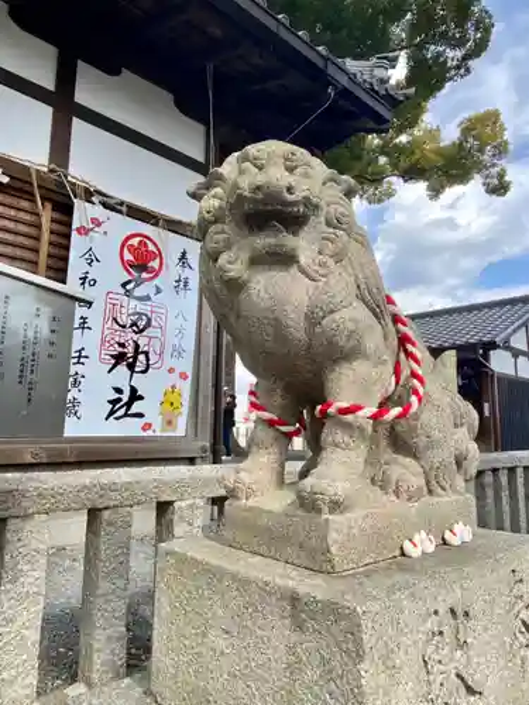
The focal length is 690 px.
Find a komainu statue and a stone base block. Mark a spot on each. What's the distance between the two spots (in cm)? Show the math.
Komainu statue: pixel (322, 339), depth ≈ 156.9 cm
Stone base block: pixel (336, 532), depth ≈ 146.7 cm
Gap in the image plane ≈ 41.0 cm
Depth gap = 156.9 - 146.7 = 10.2 cm
Distance = sqrt(gap in the image plane^2 + depth gap^2) = sqrt(41.0^2 + 10.2^2) = 42.2 cm
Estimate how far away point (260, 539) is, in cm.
160.7
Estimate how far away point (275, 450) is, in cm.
171.8
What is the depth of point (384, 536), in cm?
156.8
